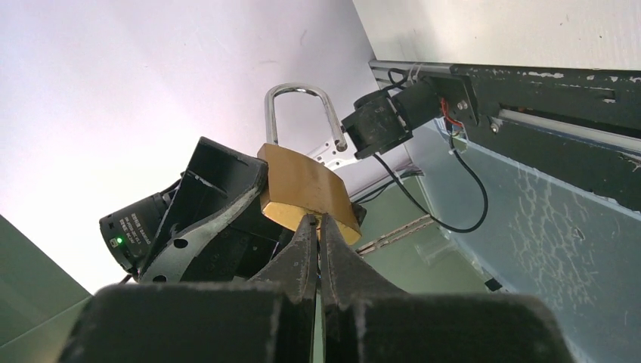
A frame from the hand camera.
**Question:** What depth would a depth sensor at the camera report for pixel <297, 54>? (in inches)
**Answer:** 29.3 in

**Question:** Say which is more distant from the camera: pixel <218, 216> or pixel <165, 21>.
**Answer:** pixel <165, 21>

**Question:** Pick the farther one: pixel <184, 53> or pixel <608, 234>.
**Answer:** pixel <184, 53>

**Question:** Determine whether pixel <507, 88> or pixel <236, 131> is closer to the camera.
**Answer:** pixel <507, 88>

**Question:** How long would a straight line from pixel <297, 54> to pixel <236, 131> be? (in inches)
**Answer:** 9.0 in

